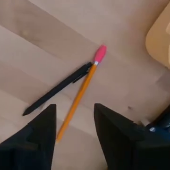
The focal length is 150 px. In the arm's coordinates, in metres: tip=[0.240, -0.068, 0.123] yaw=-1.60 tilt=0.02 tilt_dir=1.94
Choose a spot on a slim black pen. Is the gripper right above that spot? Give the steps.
Slim black pen: at (55, 90)
Where the gripper would land: (71, 64)
Error right in the picture ≈ -0.025 m
Error up in the picture ≈ -0.042 m
Picture right, in the arm's axes = (cos(yaw), sin(yaw)) = (cos(-1.60), sin(-1.60)) = (-0.029, -1.000)
Picture up, in the arm's axes = (-sin(yaw), cos(yaw)) = (1.000, -0.029)
Move = error right × picture right + error up × picture up = -0.025 × (-0.029, -1.000) + (-0.042) × (1.000, -0.029) = (-0.041, 0.026) m
Goal = tip + move = (0.240, -0.068) + (-0.041, 0.026) = (0.199, -0.042) m
Length of the move = √((-0.041)² + 0.026²) = 0.049 m
Lined up (within 0.02 m)? 0.049 ≥ 0.02, so no
